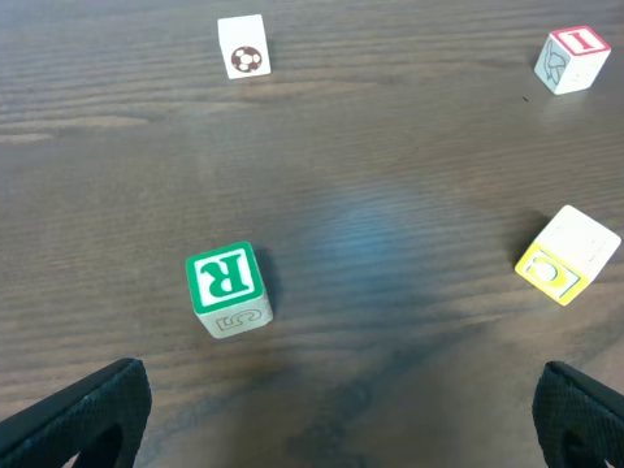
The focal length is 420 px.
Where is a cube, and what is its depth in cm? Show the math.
Position in the image: (576, 50)
Endpoints: (545, 44), (596, 75)
Apparent size = sqrt((596 - 545)**2 + (75 - 44)**2) = 60 px
Physical size ~ 4.0 cm
Depth = focal length * physical size / apparent size = 420 * 4.0 / 60 = 28.0 cm
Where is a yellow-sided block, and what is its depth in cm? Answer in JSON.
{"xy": [557, 278], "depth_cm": 19.8}
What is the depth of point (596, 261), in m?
0.186
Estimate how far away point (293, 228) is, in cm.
23.4
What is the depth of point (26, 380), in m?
0.190
